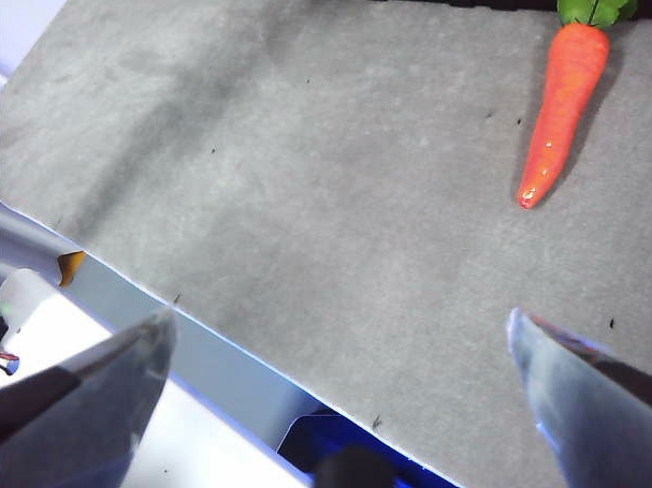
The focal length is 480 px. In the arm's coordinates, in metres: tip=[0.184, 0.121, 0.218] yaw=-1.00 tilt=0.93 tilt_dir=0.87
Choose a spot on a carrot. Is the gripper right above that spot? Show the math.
Carrot: pixel (559, 102)
Spot straight below the gripper: (463, 423)
Gap right in the picture ≈ 0.093 m
Gap up in the picture ≈ 0.202 m
Picture right, in the arm's axes = (cos(yaw), sin(yaw)) = (cos(-1.00), sin(-1.00)) = (0.540, -0.841)
Picture up, in the arm's axes = (-sin(yaw), cos(yaw)) = (0.841, 0.540)
Move = gap right × picture right + gap up × picture up = 0.093 × (0.540, -0.841) + 0.202 × (0.841, 0.540) = (0.220, 0.031) m
New position = tip + move = (0.184, 0.121) + (0.220, 0.031) = (0.404, 0.152) m
Distance to move = √(0.220² + 0.031²) = 0.222 m
Lined up (within 0.02 m)? 0.222 ≥ 0.02, so no
